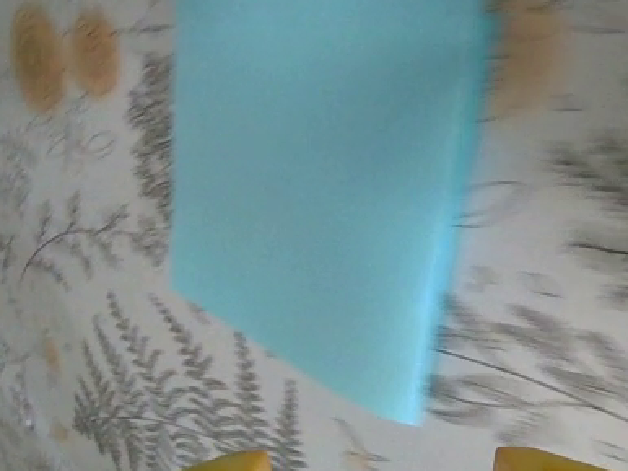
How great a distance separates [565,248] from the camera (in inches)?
4.81

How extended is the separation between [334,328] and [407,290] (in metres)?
0.03

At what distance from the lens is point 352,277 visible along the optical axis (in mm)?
163

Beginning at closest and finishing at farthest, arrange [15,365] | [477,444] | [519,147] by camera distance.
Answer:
[519,147] → [477,444] → [15,365]

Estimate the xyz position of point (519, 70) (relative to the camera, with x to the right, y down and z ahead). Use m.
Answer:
(0.040, -0.032, 0.121)

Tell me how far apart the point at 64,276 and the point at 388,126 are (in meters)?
0.18

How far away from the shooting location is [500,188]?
129 mm

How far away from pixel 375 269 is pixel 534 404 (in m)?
0.05

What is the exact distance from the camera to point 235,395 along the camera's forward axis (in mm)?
210

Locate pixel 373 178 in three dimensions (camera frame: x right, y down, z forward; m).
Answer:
(0.014, -0.014, 0.152)

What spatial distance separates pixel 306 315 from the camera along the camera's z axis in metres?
0.18

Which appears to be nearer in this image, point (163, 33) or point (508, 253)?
point (508, 253)

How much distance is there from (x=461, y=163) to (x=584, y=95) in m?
0.03

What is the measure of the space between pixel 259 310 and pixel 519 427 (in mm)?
85

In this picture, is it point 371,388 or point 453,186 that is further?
point 371,388

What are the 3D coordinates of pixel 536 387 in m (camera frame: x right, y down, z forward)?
(0.048, 0.033, 0.133)

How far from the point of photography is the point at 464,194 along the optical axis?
13.5 centimetres

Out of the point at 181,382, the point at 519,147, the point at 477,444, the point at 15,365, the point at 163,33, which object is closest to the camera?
the point at 519,147

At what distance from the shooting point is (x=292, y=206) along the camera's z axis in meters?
0.17

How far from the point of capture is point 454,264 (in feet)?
0.46

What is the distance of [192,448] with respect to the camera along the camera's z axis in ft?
0.77
